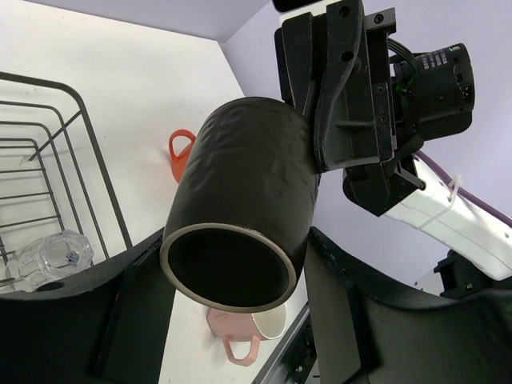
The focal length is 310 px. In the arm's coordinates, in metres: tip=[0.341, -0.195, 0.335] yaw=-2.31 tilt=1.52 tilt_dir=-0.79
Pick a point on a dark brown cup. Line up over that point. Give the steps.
Dark brown cup: pixel (234, 250)
Going straight down, the gripper lands at: (242, 231)
Error right in the picture: about -0.011 m
Error up in the picture: about -0.015 m
Picture right, in the arm's axes = (cos(yaw), sin(yaw)) = (cos(-2.31), sin(-2.31)) = (-0.674, -0.739)
Picture up, in the arm's axes = (-sin(yaw), cos(yaw)) = (0.739, -0.674)
Move = error right * picture right + error up * picture up = -0.011 * (-0.674, -0.739) + (-0.015) * (0.739, -0.674) = (-0.004, 0.018) m
New position = tip + move = (0.341, -0.195) + (-0.004, 0.018) = (0.337, -0.177) m
Length of the move = sqrt((-0.004)^2 + 0.018^2) = 0.018 m
Lined up before the move (within 0.02 m)? 0.018 < 0.02, so yes
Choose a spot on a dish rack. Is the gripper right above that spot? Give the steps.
Dish rack: pixel (56, 184)
Going straight down, the gripper lands at: (242, 231)
Error right in the picture: about -0.037 m
Error up in the picture: about 0.169 m
Picture right, in the arm's axes = (cos(yaw), sin(yaw)) = (cos(-2.31), sin(-2.31)) = (-0.674, -0.739)
Picture up, in the arm's axes = (-sin(yaw), cos(yaw)) = (0.739, -0.674)
Move = error right * picture right + error up * picture up = -0.037 * (-0.674, -0.739) + 0.169 * (0.739, -0.674) = (0.150, -0.087) m
New position = tip + move = (0.341, -0.195) + (0.150, -0.087) = (0.491, -0.282) m
Length of the move = sqrt(0.150^2 + (-0.087)^2) = 0.173 m
Lined up (within 0.02 m)? 0.173 >= 0.02, so no
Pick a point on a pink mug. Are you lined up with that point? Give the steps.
Pink mug: pixel (253, 328)
Going straight down, the gripper lands at: (242, 231)
Error right in the picture: about 0.240 m
Error up in the picture: about 0.026 m, ignoring height (the point only appears below the landing spot because of the viewpoint)
Picture right, in the arm's axes = (cos(yaw), sin(yaw)) = (cos(-2.31), sin(-2.31)) = (-0.674, -0.739)
Picture up, in the arm's axes = (-sin(yaw), cos(yaw)) = (0.739, -0.674)
Move = error right * picture right + error up * picture up = 0.240 * (-0.674, -0.739) + 0.026 * (0.739, -0.674) = (-0.143, -0.195) m
New position = tip + move = (0.341, -0.195) + (-0.143, -0.195) = (0.198, -0.390) m
Length of the move = sqrt((-0.143)^2 + (-0.195)^2) = 0.242 m
Lined up (within 0.02 m)? 0.242 >= 0.02, so no
